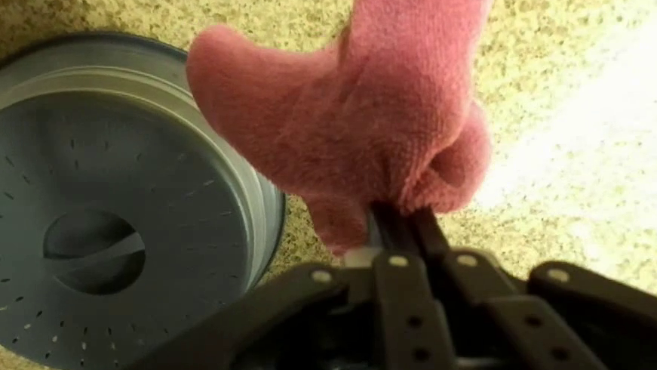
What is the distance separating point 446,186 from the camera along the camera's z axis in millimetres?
164

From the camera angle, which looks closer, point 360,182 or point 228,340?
point 228,340

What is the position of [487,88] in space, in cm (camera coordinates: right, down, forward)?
(12.4, -7.5, 43.8)

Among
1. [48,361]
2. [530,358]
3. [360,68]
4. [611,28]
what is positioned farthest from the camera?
[611,28]

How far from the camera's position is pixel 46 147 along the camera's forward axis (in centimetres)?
33.1

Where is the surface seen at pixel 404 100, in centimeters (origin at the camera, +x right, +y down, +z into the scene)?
(2.0, -2.3, 15.1)

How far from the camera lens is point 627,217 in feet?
1.640

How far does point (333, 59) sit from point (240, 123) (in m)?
0.035

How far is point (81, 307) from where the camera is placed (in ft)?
1.236

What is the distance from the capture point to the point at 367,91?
15.5 cm

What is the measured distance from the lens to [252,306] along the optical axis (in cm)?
10.9

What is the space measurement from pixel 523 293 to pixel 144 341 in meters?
0.336

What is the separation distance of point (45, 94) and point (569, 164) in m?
0.401

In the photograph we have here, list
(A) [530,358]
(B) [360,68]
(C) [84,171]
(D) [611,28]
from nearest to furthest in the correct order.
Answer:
(A) [530,358]
(B) [360,68]
(C) [84,171]
(D) [611,28]

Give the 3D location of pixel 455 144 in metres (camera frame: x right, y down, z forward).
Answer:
(0.036, -0.011, 0.159)

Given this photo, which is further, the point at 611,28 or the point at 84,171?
the point at 611,28

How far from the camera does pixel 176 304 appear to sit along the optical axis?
1.264 feet

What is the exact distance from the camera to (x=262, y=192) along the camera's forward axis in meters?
0.402

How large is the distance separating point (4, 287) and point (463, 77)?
0.344 metres

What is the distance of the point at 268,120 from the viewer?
0.170 m

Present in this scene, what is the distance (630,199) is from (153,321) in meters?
0.410

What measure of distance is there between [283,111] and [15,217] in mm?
260

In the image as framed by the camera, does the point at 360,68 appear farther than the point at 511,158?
No
